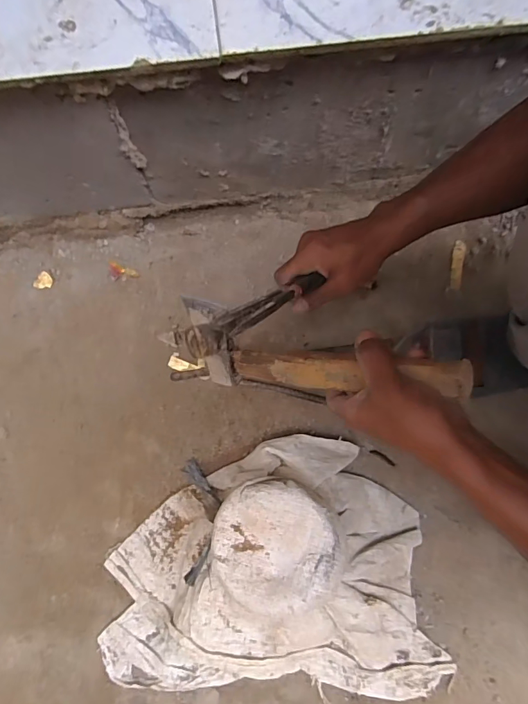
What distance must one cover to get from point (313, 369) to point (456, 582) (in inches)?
14.24

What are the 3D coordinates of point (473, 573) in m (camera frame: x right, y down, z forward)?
(0.266, 0.282, 0.504)

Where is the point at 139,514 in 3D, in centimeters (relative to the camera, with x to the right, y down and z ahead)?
(-16.0, 21.3, 53.5)

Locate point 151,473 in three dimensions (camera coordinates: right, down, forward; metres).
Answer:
(-0.147, 0.163, 0.553)

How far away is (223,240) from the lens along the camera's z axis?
0.638 meters

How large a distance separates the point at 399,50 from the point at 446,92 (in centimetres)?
9.4

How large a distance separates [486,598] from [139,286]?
61.7 centimetres

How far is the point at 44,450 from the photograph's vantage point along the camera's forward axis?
563 mm

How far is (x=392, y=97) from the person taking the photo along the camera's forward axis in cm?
48.1

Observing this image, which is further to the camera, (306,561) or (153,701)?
(153,701)

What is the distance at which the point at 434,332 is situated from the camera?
0.553 metres

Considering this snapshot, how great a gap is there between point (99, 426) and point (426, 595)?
47.7 centimetres

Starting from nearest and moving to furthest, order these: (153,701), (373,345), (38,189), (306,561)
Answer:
1. (373,345)
2. (306,561)
3. (153,701)
4. (38,189)

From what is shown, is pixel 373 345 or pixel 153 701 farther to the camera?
pixel 153 701

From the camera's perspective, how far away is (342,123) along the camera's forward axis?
19.92 inches

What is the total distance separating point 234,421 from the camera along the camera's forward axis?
1.875 feet

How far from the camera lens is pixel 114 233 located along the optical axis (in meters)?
0.631

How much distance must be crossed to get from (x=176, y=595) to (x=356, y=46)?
0.599 m

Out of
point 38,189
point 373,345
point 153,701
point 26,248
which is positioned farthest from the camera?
point 26,248

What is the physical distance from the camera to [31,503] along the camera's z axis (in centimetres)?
54.6

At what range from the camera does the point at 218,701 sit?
471 millimetres

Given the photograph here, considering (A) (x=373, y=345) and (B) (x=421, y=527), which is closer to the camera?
(A) (x=373, y=345)

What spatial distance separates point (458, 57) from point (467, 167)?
13.1 centimetres
